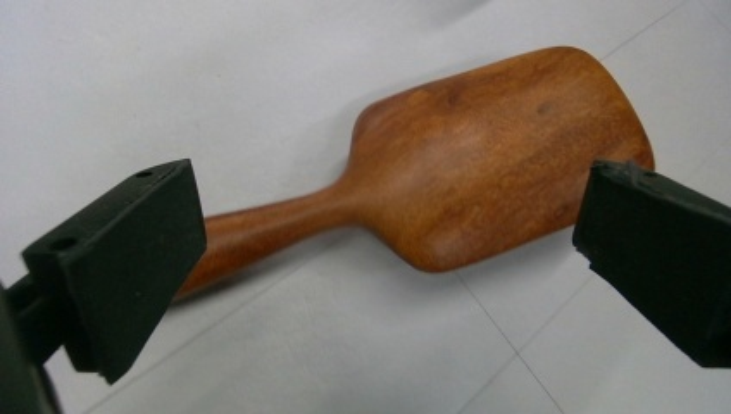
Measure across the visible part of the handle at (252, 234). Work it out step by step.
Physical span ≈ 2.0 cm
Edge pixels: (242, 211), (263, 257)
Span in the image = √((263 − 242)² + (257 − 211)²) = 51 px
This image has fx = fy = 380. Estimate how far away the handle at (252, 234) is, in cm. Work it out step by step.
Distance = focal length × physical span / span in the image = 380 × 2.0 / 51 = 14.9 cm
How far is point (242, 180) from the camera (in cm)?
17.6
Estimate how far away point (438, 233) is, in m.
0.147
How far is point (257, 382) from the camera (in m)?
0.152
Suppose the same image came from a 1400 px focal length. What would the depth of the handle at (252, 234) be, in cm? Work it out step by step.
Distance = focal length × physical span / span in the image = 1400 × 2.0 / 51 = 54.9 cm
